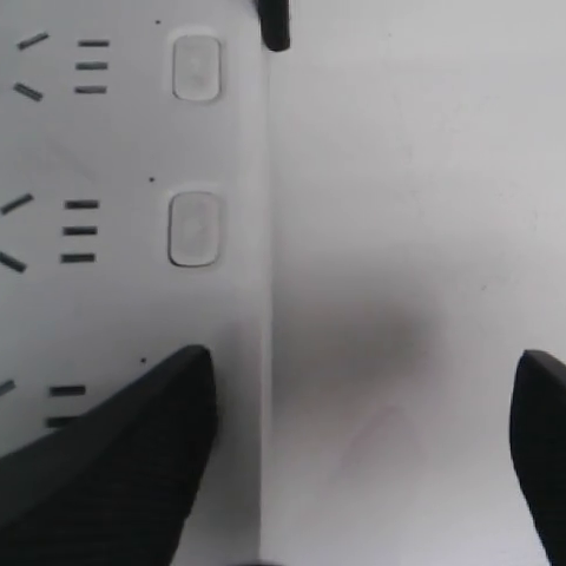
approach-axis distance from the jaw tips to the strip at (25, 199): 2.7 centimetres
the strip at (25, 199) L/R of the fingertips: left
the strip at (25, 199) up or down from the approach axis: up
